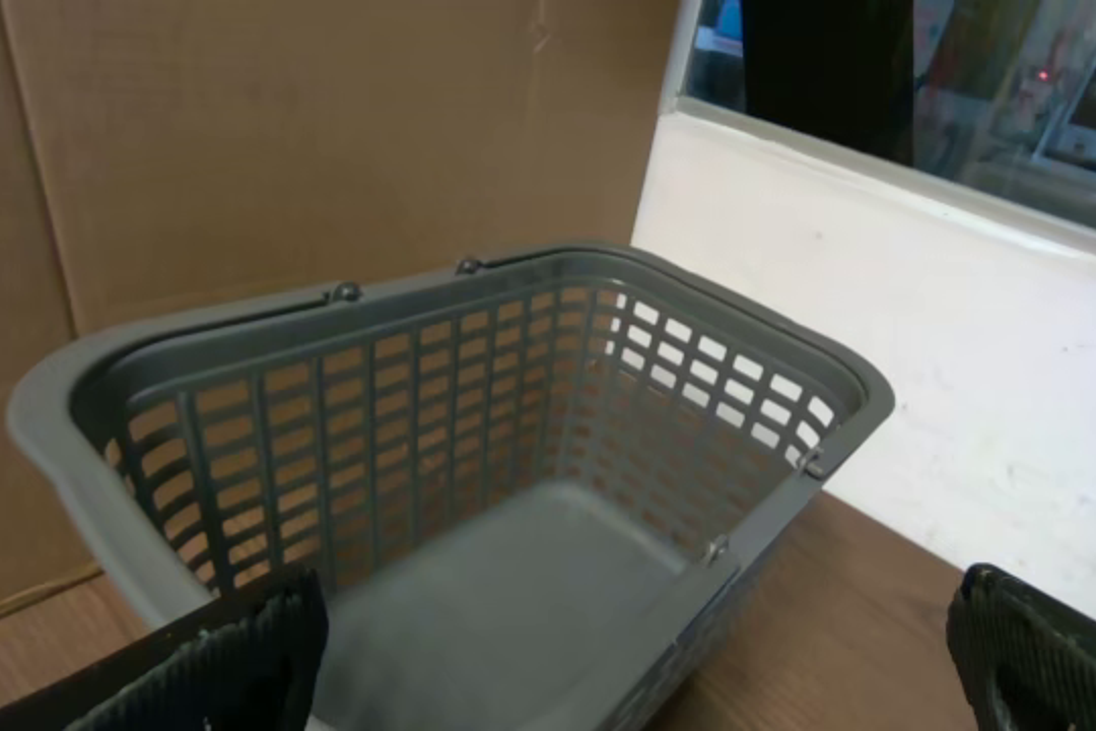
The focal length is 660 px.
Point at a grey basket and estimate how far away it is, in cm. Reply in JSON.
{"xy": [532, 435], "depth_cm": 62.3}
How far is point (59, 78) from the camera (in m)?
0.36
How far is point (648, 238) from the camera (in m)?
0.88
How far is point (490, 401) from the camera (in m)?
0.55
